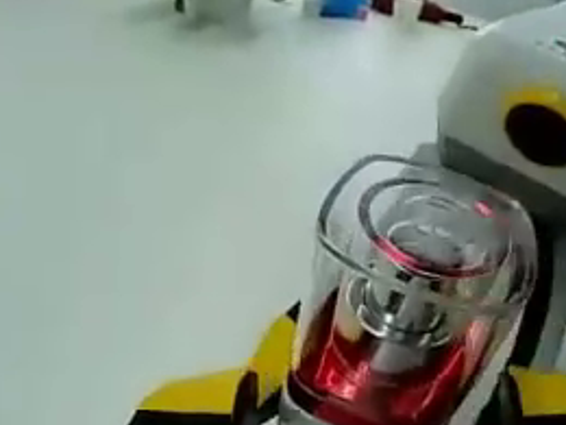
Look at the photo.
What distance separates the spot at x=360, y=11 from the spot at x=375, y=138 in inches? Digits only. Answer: 26.5
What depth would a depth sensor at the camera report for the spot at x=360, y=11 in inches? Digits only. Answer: 40.6
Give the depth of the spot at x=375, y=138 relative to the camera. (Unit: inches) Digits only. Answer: 19.6
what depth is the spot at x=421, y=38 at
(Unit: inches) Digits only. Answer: 39.1
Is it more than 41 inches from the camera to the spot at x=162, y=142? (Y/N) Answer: N
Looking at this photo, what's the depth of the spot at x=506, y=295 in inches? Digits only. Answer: 3.0
